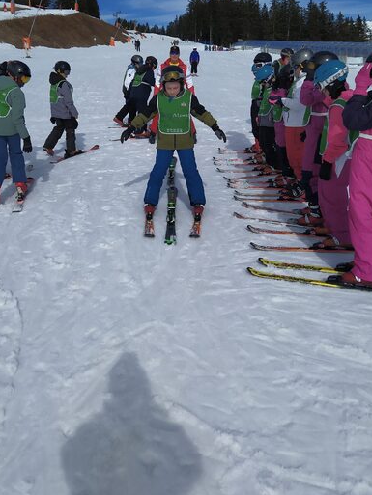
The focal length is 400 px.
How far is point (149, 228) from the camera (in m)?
5.082
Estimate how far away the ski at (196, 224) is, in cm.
506.6
